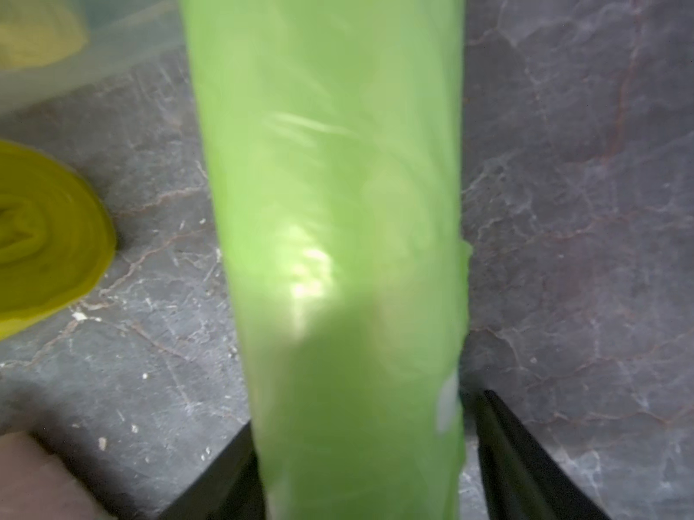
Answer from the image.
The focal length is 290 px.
Q1. Along the gripper's forward direction, how far do the fingertips have left to the yellow roll seen at (40, 224) (cm)? Just the number.
A1. 1.3

Q2. Could you tell me how far to the left or right the yellow roll seen at (40, 224) is from the fingers (cm)? Just the number. Use signs: + is right.
A2. -9.6

